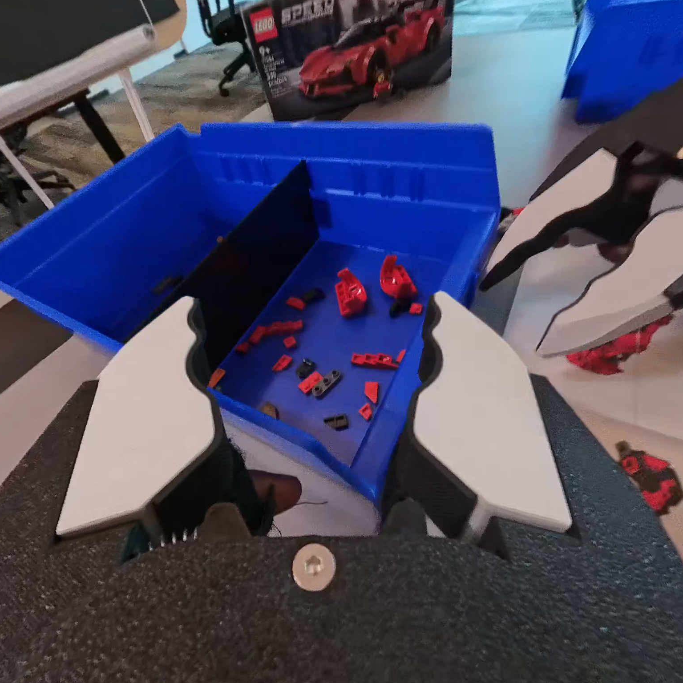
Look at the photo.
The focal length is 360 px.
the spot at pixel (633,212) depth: 21 centimeters.
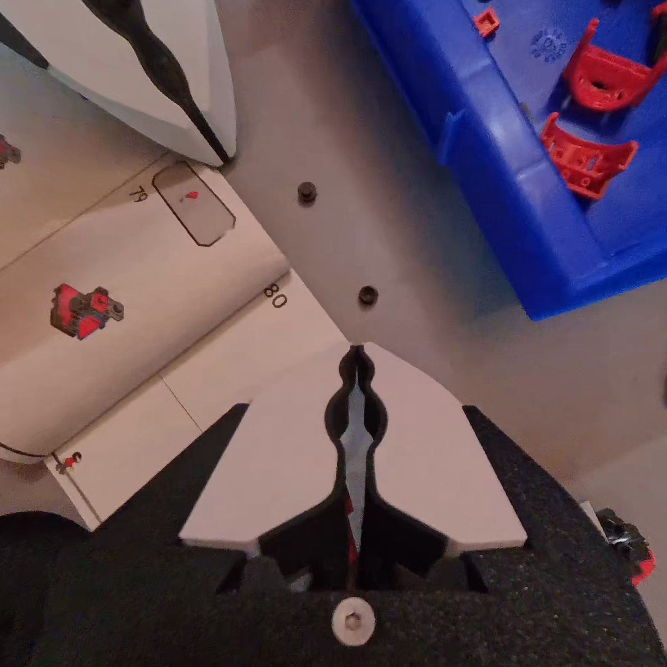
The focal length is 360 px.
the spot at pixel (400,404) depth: 9 centimeters.
